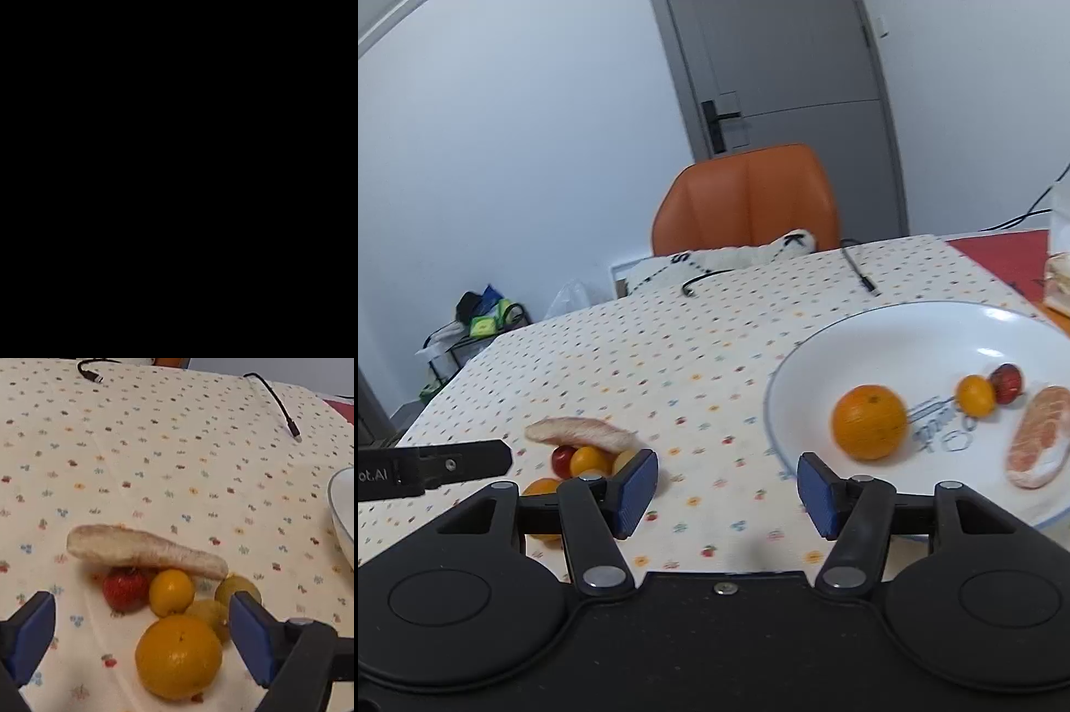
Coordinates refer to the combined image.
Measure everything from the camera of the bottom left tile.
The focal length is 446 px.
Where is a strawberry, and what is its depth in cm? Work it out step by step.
Location: (126, 588)
Opposite edges: (102, 591), (147, 591)
Size in the image = 147 - 102 = 45 px
True size ≈ 2.4 cm
Depth = focal length · true size / size in the image = 446 · 2.4 / 45 = 23.8 cm
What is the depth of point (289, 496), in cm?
37.8
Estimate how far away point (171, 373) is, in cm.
58.0
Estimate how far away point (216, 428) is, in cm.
45.6
